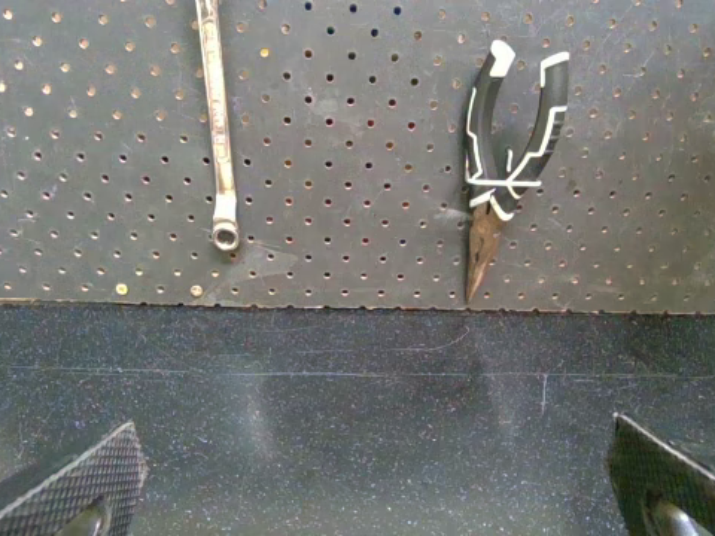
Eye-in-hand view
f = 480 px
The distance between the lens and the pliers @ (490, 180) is twenty-nine centimetres.
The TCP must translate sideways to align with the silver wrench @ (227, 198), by ten centimetres left.
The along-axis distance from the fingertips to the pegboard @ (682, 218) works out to twenty-six centimetres.
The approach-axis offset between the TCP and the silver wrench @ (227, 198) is twenty-two centimetres.
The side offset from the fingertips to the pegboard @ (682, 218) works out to twenty-one centimetres right.
